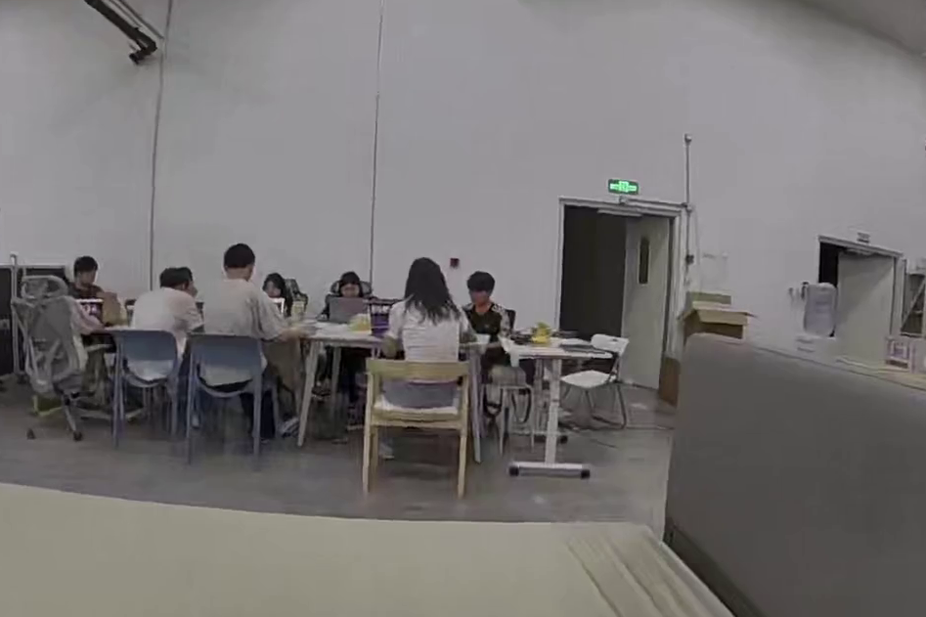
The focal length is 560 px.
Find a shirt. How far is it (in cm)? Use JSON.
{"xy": [236, 309], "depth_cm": 310.6}
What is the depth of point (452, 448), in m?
3.830
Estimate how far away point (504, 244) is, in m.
5.844
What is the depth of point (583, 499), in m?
2.892
